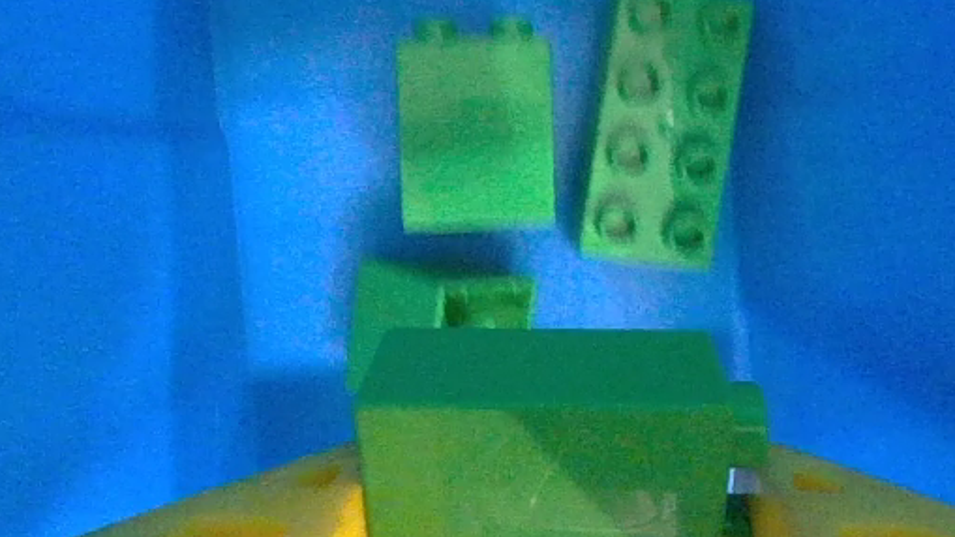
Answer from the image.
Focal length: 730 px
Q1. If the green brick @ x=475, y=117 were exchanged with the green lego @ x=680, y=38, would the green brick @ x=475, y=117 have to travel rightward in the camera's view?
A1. Yes.

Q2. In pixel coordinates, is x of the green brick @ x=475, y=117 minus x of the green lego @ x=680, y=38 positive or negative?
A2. Negative.

